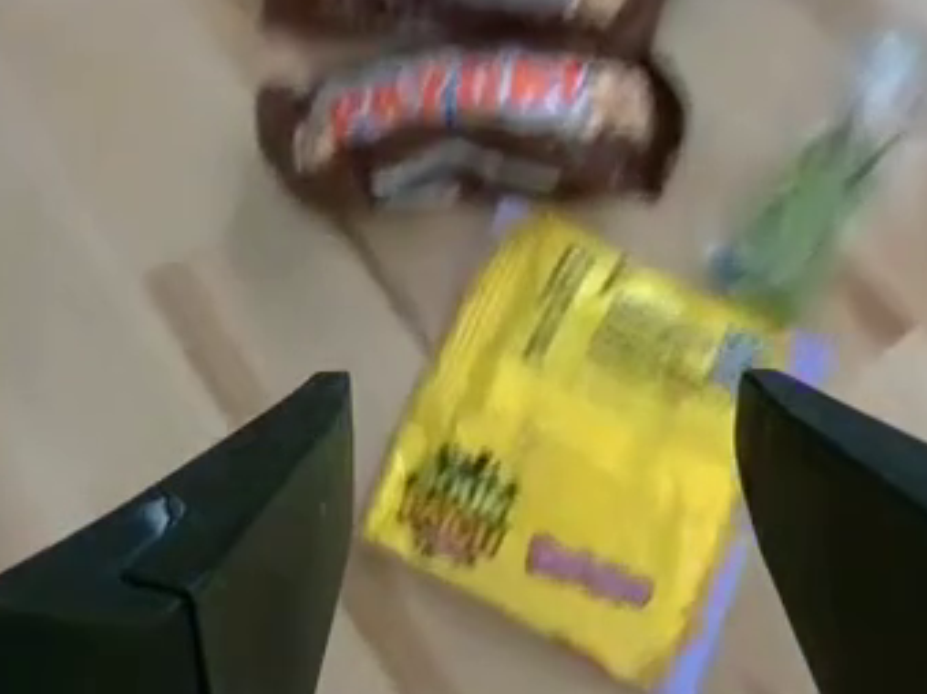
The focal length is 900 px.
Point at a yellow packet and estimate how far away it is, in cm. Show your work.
Pixel: (572, 452)
Edge pixels: (508, 612), (672, 278)
Span in pixels = sqrt((672 - 508)**2 + (612 - 278)**2) = 372 px
True span ~ 7.5 cm
Distance from the camera = focal length * true span / span in pixels = 900 * 7.5 / 372 = 18.1 cm
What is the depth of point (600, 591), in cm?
17.4
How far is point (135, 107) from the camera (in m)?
0.217
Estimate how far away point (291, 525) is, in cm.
7.6
